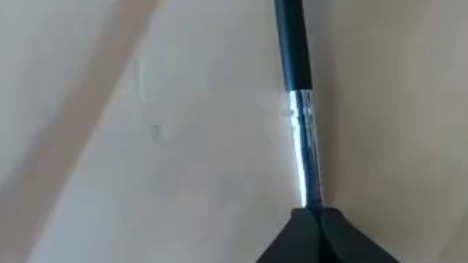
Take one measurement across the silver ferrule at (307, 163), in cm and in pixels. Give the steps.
Physical size ≈ 2.7 cm
Edges: (299, 90), (313, 207)
Apparent size = √((313 − 299)² + (207 − 90)²) = 118 px
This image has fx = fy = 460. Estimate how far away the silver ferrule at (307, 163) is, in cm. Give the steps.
Distance from the camera = focal length × physical size ÷ apparent size = 460 × 2.7 ÷ 118 = 10.5 cm
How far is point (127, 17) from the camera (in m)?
0.10
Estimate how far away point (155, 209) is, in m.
0.11
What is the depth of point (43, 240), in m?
0.11
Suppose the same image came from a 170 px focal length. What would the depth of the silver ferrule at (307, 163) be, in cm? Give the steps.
Distance from the camera = focal length × physical size ÷ apparent size = 170 × 2.7 ÷ 118 = 3.9 cm
